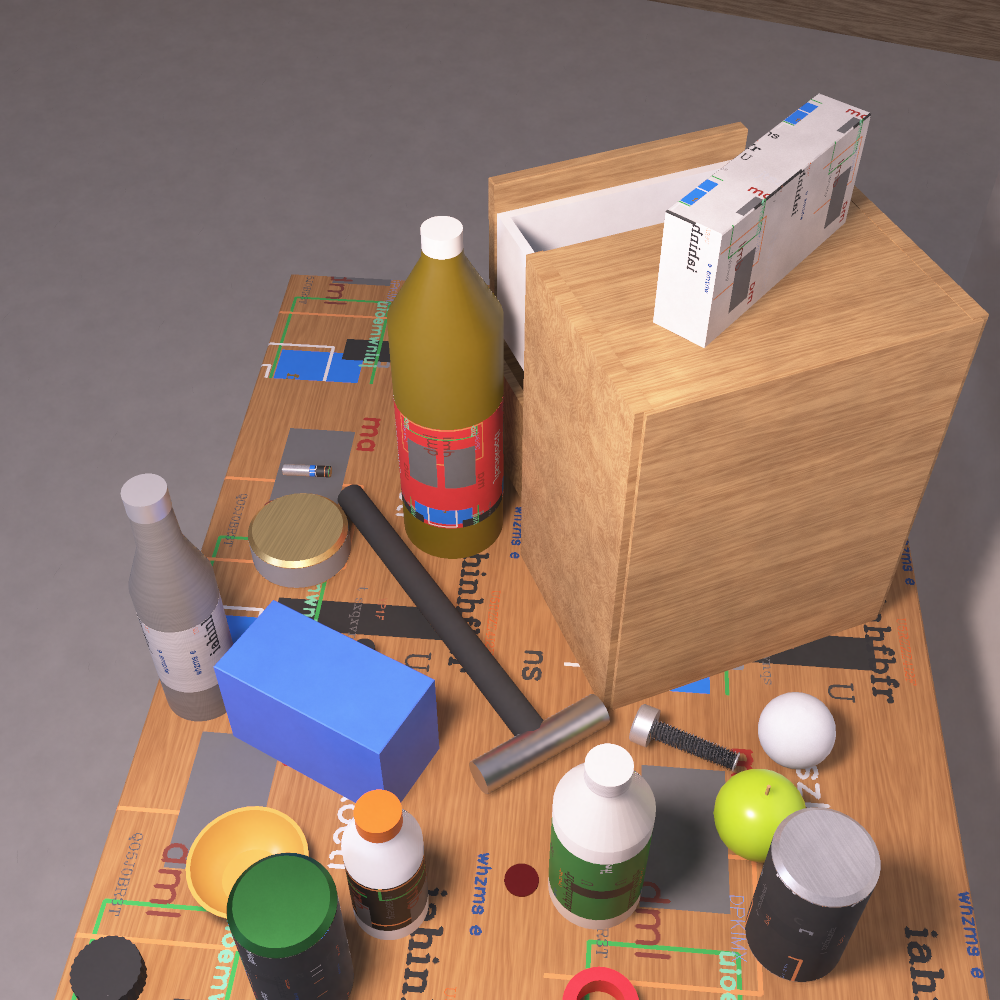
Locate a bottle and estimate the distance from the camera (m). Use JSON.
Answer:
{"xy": [600, 839], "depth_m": 0.776}

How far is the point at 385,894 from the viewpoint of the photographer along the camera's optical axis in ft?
2.639

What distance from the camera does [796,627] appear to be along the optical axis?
3.278 ft

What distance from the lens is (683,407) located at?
0.755m

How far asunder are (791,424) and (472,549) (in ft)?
1.174

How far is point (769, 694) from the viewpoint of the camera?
3.250ft

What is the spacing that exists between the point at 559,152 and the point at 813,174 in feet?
7.645

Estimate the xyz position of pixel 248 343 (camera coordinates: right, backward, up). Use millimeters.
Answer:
(-512, -2551, 318)

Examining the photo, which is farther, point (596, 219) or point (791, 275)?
point (596, 219)

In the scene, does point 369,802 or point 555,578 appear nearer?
point 369,802

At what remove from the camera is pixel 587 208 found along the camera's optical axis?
97.8 cm

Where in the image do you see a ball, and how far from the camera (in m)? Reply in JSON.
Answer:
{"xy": [796, 730], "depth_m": 0.908}

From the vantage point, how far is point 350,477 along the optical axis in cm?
115.2

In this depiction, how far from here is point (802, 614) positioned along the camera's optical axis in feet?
3.242

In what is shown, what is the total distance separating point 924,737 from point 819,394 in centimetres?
32.5

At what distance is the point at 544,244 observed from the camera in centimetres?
98.7

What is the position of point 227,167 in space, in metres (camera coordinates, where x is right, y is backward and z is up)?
(-0.649, -2.989, 0.792)

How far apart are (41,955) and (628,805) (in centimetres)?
122.8

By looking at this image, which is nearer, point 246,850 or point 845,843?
point 845,843
